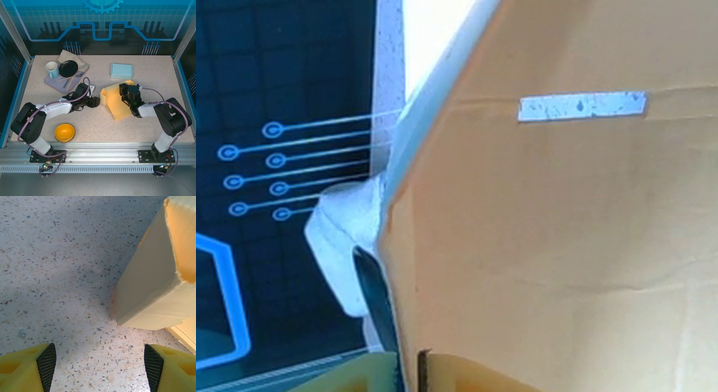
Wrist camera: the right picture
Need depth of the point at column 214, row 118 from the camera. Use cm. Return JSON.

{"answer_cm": 50.6}

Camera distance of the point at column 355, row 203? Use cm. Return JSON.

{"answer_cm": 48.0}

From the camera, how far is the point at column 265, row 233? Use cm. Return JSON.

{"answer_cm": 62.9}

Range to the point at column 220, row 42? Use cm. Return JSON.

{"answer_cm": 45.7}

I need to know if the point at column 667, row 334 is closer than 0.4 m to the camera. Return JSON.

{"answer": true}

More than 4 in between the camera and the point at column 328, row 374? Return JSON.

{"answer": false}

